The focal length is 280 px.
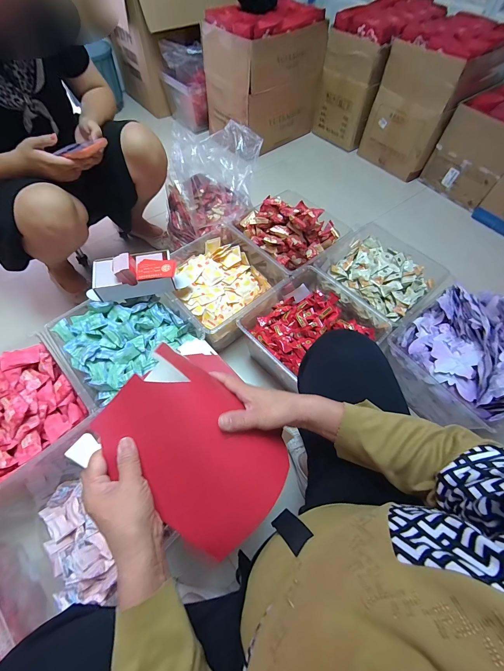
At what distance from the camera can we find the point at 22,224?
0.63 meters

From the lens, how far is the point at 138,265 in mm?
728

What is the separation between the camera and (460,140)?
4.064 feet

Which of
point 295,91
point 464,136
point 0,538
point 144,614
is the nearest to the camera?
point 144,614

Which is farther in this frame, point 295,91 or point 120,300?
point 295,91

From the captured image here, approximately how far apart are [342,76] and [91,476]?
6.068 ft

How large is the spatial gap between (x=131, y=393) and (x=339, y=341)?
0.34 metres

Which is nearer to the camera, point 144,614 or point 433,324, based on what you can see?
point 144,614

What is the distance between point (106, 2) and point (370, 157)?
142.9 cm

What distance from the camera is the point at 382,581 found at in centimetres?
20.1

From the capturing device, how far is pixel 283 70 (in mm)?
1252

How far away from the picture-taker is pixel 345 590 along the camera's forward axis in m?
0.21

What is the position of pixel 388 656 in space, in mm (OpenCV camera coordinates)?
(82, 193, 168)

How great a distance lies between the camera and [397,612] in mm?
182

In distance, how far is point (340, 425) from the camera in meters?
0.35

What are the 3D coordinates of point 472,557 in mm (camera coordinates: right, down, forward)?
(150, 151, 190)

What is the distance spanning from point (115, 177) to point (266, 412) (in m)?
0.86

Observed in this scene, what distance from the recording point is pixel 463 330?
2.312 feet

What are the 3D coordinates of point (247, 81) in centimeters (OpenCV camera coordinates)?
(-1.7, -108.6, 119.3)

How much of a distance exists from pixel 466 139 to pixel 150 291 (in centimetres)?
148.1

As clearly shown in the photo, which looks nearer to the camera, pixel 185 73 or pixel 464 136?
pixel 464 136

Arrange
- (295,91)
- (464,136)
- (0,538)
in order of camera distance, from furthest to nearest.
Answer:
1. (295,91)
2. (464,136)
3. (0,538)

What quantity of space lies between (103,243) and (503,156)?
5.530 feet
